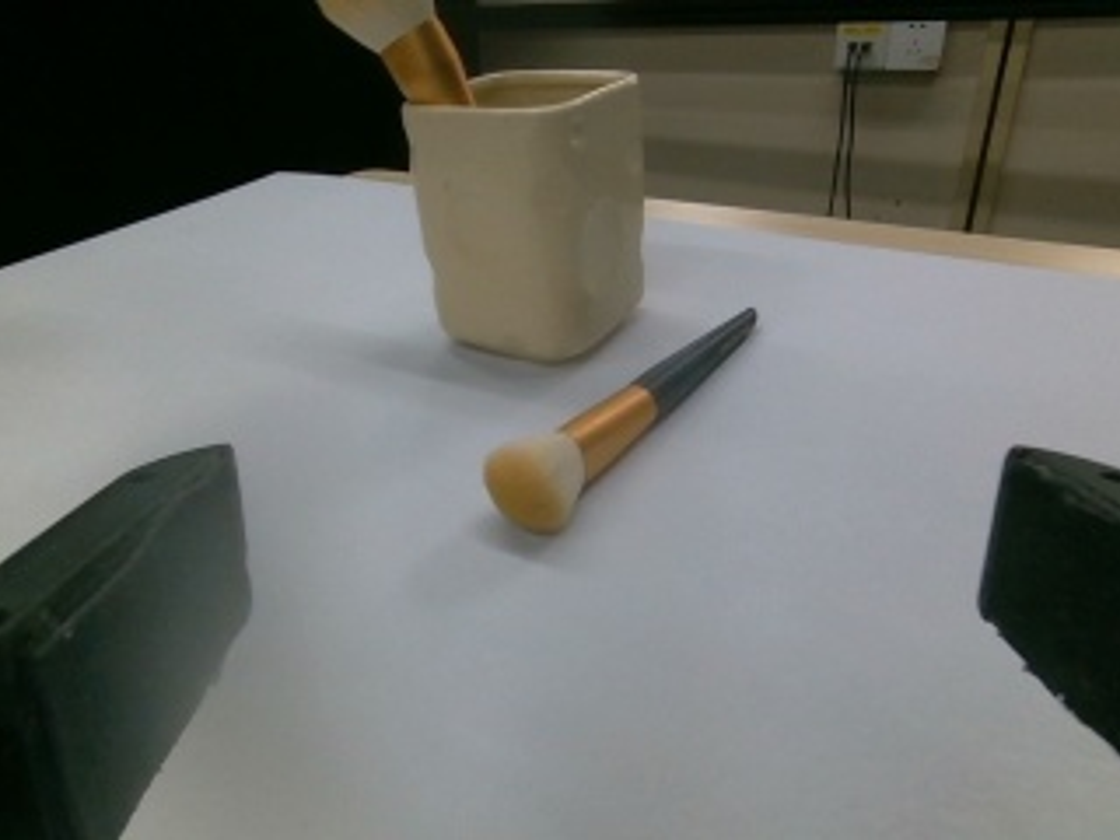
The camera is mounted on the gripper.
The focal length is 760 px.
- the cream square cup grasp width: 10 cm
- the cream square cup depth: 29 cm
